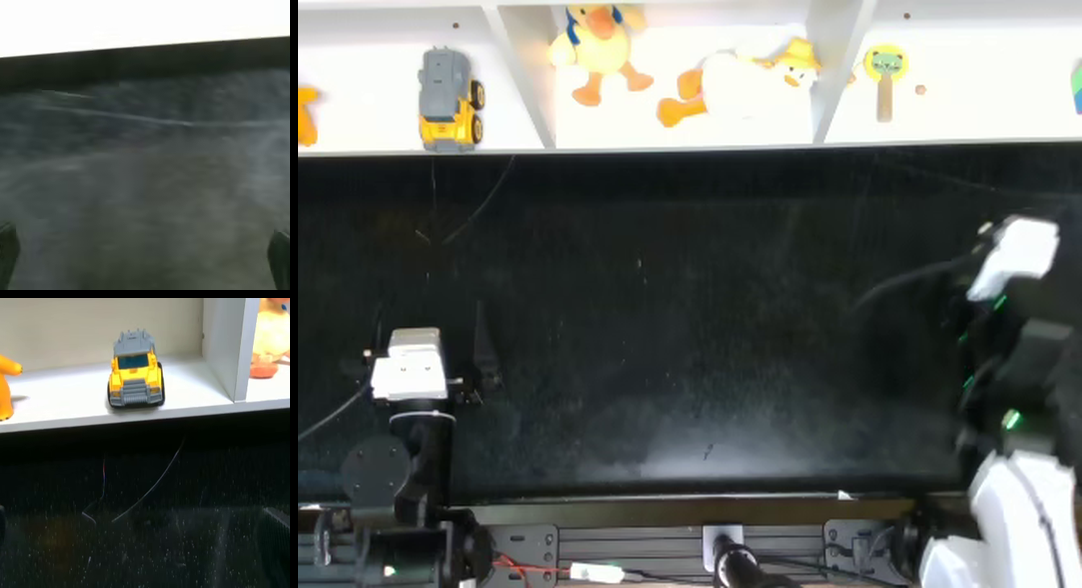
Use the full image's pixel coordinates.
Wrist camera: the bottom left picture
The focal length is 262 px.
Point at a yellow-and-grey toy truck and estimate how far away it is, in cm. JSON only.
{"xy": [135, 370], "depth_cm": 26.9}
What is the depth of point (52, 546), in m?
0.28
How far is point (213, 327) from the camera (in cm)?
34.5
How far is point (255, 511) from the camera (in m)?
0.28
